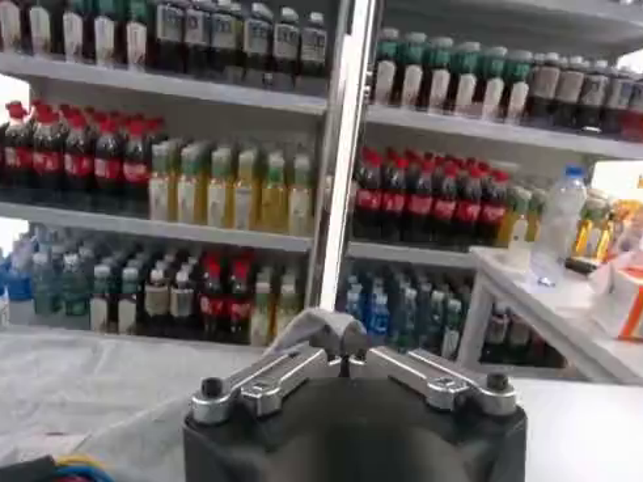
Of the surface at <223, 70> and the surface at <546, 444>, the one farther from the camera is the surface at <223, 70>.
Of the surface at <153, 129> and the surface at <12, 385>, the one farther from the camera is the surface at <153, 129>.
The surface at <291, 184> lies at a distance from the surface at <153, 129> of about 410 mm.
